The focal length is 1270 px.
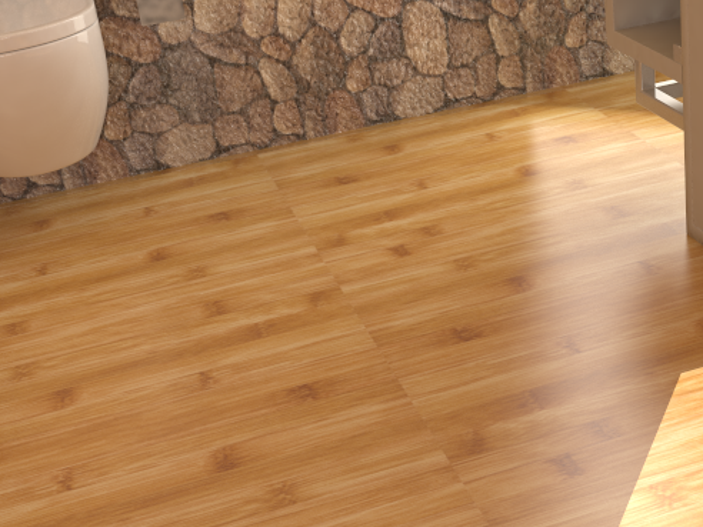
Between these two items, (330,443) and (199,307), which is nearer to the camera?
(330,443)

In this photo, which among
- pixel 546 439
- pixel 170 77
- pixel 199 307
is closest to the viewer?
pixel 546 439

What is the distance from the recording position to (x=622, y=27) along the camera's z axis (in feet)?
8.36

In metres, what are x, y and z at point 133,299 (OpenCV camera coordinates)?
(-0.42, 0.07, 2.51)

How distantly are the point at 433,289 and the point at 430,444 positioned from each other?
0.52 meters

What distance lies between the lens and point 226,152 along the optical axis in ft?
10.3

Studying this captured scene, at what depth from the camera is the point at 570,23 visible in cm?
325

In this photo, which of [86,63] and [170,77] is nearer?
[86,63]

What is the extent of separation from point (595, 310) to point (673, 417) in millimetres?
372

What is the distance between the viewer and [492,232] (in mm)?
2565

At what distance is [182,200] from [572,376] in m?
1.24

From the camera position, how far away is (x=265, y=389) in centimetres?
212

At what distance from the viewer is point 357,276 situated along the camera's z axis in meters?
2.46

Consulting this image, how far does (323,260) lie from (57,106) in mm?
602

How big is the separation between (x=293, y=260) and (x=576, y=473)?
95 cm

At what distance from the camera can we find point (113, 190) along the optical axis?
3.08 meters

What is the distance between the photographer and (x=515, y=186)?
2.77 m

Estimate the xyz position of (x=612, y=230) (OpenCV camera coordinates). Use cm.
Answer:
(52, -7, 249)

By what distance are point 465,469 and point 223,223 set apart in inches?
44.6

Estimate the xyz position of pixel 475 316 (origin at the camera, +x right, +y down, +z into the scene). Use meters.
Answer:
(0.22, 0.09, 2.25)

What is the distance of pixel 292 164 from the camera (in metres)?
3.08

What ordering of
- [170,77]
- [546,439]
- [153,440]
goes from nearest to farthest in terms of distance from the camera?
[546,439] → [153,440] → [170,77]

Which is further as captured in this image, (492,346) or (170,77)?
(170,77)
